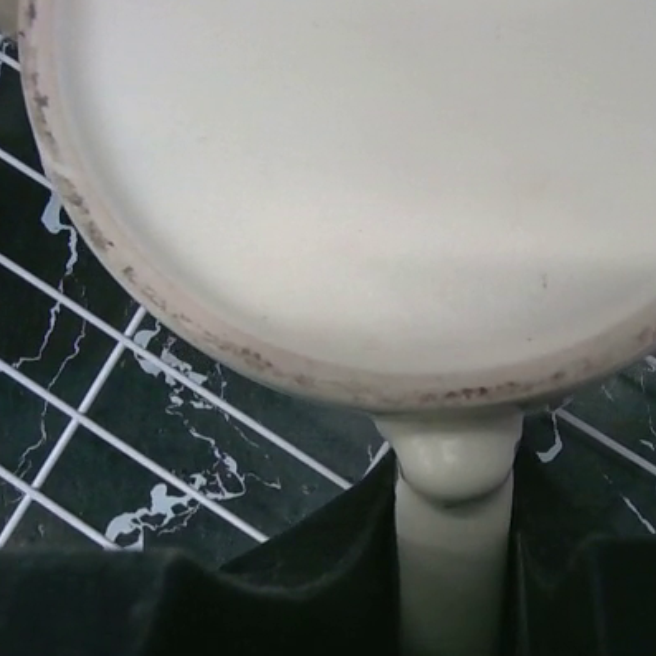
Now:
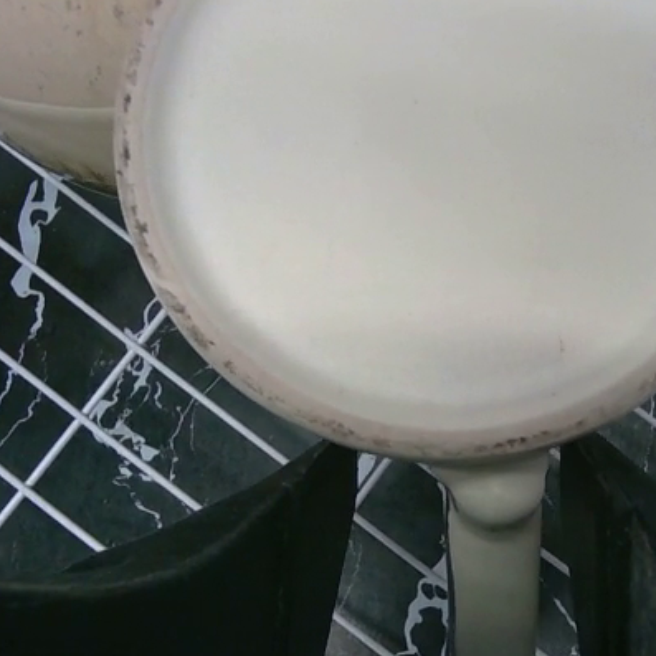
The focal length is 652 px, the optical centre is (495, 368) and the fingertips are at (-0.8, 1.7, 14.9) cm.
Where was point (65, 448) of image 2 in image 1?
[113, 373]
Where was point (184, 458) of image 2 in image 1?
[232, 382]
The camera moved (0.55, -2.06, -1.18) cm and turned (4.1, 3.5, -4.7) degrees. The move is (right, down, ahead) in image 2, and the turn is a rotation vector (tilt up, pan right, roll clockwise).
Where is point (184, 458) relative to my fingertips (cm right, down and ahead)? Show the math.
In image 1: (232, 382)
Lens distortion: small
Without the rotation = (232, 382) rotated by (-4.1, -3.5, 4.7) degrees = (181, 406)
Disparity in y = 406 − 458 = -52 px
Pixels from centre = 406 − 368 = 38 px
Depth = (focal length × move down − pixels from centre × move ahead) ÷ disparity = (652 × (-2.06) − 38 × (-1.18)) ÷ (-52) = (-1343.12 − (-44.84)) ÷ (-52) = -1298.28 ÷ (-52) = 25.0 cm
Right of the camera = (x − centre x) × depth ÷ focal length = (184 − 495) × 25.0 ÷ 652 = -11.9 cm
Down from the camera = (y − centre y) × depth ÷ focal length = (458 − 368) × 25.0 ÷ 652 = 3.5 cm
From the fingertips = (right, down, depth) − fingertips = (-11.9, 3.5, 25.0) − (-0.8, 1.7, 14.9) = (-11.1, 1.8, 10.1) cm
Between the fingers? no
